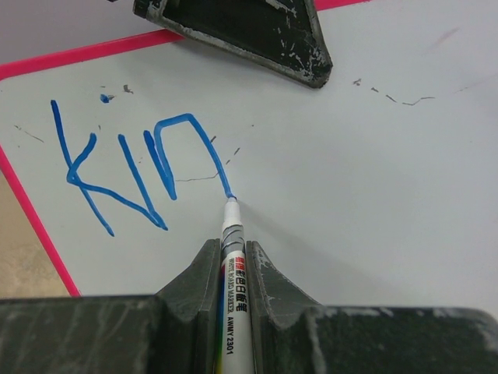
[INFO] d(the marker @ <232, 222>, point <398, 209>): 9.8 centimetres
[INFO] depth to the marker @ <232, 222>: 15.3 centimetres
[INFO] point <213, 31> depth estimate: 13.5 centimetres
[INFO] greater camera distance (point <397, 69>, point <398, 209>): point <398, 209>
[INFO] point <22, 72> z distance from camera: 14.9 centimetres
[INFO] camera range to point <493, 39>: 15.8 centimetres
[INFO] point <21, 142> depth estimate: 15.9 centimetres
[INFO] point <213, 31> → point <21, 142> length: 10.7 centimetres
